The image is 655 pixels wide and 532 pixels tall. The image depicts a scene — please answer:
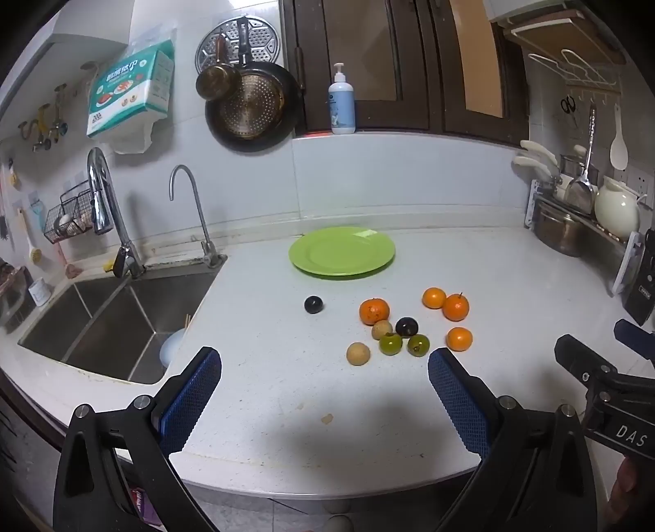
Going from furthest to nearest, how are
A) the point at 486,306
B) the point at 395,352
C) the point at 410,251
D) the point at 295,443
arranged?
the point at 410,251
the point at 486,306
the point at 395,352
the point at 295,443

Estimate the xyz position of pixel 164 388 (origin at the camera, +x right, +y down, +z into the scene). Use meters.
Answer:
(-0.058, 0.040, 0.071)

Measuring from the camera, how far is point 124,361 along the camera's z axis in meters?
0.503

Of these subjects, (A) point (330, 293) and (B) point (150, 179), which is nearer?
(A) point (330, 293)

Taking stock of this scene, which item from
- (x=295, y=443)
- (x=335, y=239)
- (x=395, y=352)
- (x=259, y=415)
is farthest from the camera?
(x=335, y=239)

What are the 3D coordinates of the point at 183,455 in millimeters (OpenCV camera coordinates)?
(-150, 189, 186)

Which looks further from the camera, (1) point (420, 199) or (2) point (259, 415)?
(1) point (420, 199)

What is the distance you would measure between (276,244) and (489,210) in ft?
2.006

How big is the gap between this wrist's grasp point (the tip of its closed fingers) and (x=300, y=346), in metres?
0.203

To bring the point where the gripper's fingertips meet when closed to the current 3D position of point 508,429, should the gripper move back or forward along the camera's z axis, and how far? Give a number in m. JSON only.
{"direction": "back", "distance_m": 0.081}

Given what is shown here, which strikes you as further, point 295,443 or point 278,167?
point 278,167

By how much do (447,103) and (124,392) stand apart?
3.065 ft

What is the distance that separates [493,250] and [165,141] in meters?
0.867

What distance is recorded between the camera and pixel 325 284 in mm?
442

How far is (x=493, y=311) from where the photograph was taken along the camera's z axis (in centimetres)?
33.5

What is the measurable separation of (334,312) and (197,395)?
0.304m

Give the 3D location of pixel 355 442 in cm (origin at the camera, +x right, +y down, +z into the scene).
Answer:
(3.0, 16.0, 20.6)

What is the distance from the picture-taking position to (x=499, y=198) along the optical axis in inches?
23.33

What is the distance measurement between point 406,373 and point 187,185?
64.7cm

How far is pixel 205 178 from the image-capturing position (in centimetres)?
55.6

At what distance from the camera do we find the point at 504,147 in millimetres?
513

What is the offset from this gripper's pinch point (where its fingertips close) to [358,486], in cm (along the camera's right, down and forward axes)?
(3.0, 15.1, 3.5)

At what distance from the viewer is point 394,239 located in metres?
0.583

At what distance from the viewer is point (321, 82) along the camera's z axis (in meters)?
0.493

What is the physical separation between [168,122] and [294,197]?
0.402 meters

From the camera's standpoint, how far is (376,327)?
1.028 ft

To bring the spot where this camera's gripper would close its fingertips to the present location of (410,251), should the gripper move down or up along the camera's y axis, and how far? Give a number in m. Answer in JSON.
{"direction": "up", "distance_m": 0.091}
